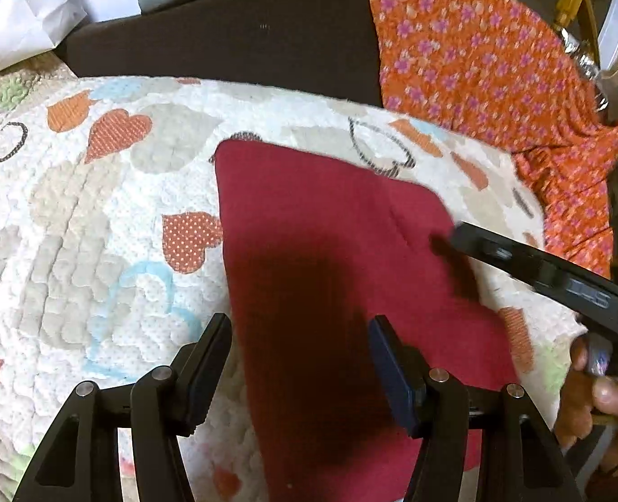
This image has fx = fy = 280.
Prompt: the spot at (504,179) further from lens than the spot at (214,145)
Return a boolean.
Response: True

Prompt: Pick the nearer of the spot at (149,314) and the spot at (238,453).
Response: The spot at (238,453).

Prompt: Camera distance of the spot at (198,445)?
Response: 5.1 inches.

